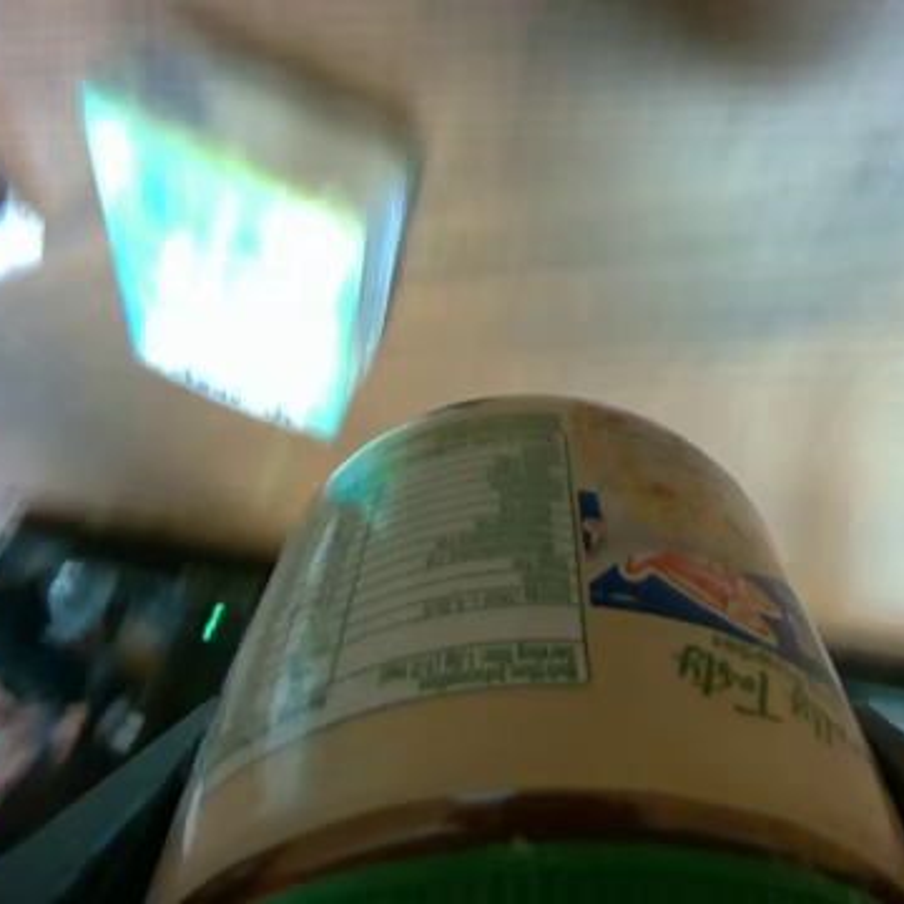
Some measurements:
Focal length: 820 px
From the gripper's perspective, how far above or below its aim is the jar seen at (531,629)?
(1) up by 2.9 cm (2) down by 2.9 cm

1

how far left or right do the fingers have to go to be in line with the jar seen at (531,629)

Left by 0.2 cm

